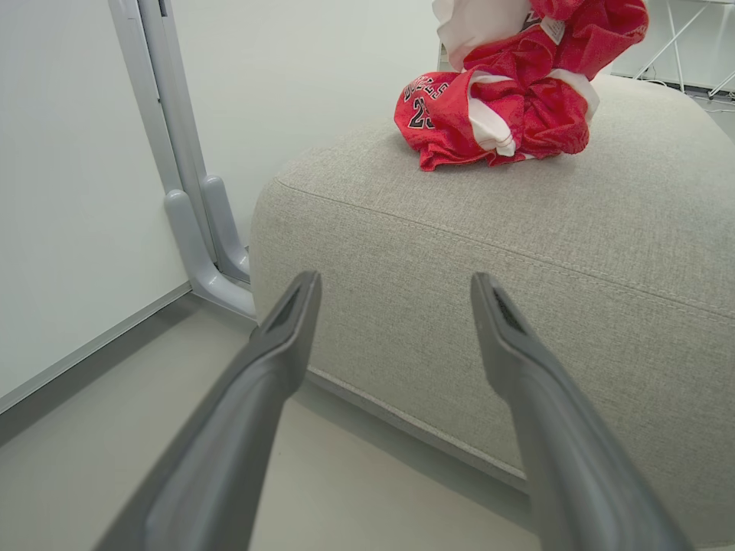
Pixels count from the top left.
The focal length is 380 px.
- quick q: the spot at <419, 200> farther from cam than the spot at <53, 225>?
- No
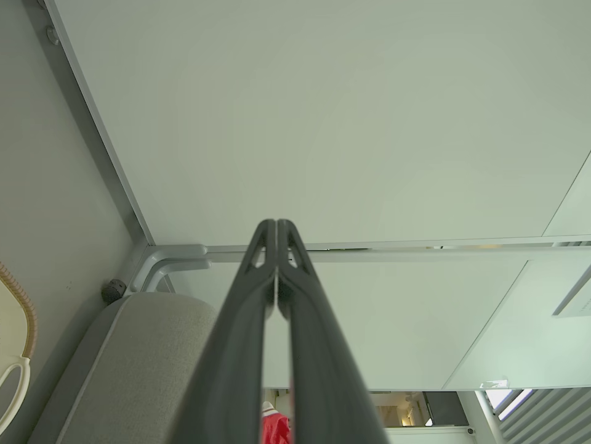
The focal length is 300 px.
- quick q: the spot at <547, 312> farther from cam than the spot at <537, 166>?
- Yes
